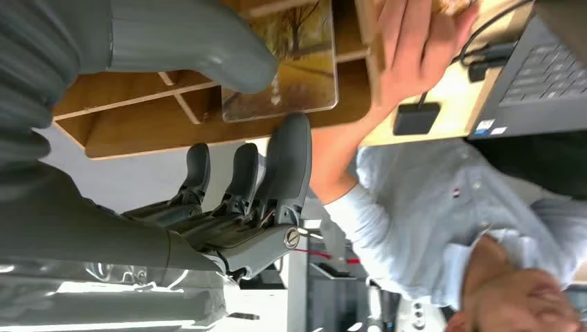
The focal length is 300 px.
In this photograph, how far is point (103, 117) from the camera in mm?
205

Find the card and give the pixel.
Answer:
[294, 65]

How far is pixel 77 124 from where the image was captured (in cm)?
19.6

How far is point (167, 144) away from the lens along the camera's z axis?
173 millimetres

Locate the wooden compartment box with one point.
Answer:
(139, 117)
